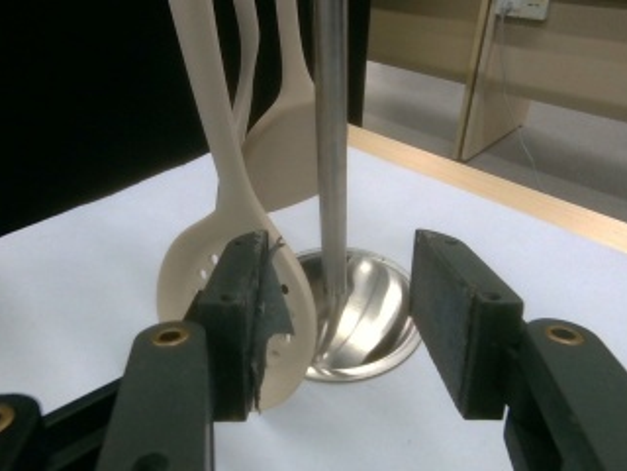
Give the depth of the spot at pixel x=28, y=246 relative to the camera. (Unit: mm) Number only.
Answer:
412
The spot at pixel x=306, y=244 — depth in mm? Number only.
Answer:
424
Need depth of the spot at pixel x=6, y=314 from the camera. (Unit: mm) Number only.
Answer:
345
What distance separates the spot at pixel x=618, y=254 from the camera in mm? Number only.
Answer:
401
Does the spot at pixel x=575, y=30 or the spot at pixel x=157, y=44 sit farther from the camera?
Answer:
spot at pixel x=575, y=30
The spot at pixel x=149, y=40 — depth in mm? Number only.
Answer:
815
